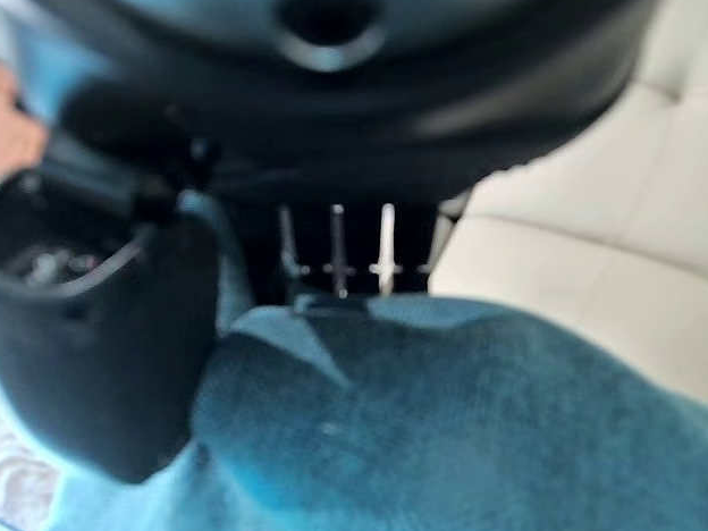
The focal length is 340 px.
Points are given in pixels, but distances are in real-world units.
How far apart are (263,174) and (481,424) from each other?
0.218ft

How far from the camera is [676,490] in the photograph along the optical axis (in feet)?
0.195

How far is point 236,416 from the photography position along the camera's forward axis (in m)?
0.069

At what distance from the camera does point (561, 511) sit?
2.49 inches

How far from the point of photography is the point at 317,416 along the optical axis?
6.9 centimetres

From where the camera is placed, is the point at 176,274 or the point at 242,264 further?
the point at 242,264

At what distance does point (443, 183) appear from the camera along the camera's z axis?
71 mm

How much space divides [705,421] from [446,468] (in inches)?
2.14

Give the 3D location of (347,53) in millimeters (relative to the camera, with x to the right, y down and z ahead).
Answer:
(-1, -28, 46)

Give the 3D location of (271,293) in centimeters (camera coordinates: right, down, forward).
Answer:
(-2.7, 0.9, 11.1)

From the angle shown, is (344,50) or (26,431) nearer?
(344,50)

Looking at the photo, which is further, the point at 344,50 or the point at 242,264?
the point at 242,264

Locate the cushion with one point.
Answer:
(448, 424)

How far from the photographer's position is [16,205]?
6.4cm

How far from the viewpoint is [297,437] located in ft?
0.224

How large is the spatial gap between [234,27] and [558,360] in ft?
0.268

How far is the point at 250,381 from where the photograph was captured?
71mm
